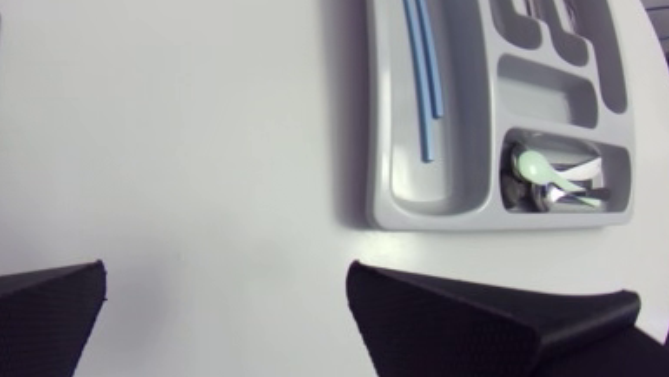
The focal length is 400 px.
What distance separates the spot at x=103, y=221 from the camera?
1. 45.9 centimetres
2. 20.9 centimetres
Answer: 2
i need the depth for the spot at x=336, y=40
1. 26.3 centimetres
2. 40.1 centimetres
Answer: 1
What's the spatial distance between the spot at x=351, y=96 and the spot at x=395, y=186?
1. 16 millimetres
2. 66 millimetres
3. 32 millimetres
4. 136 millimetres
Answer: 2
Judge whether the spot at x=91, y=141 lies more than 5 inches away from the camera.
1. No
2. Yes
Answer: 2
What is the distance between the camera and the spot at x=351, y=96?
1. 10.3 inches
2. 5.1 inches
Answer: 1
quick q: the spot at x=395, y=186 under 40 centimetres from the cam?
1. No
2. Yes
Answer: 2
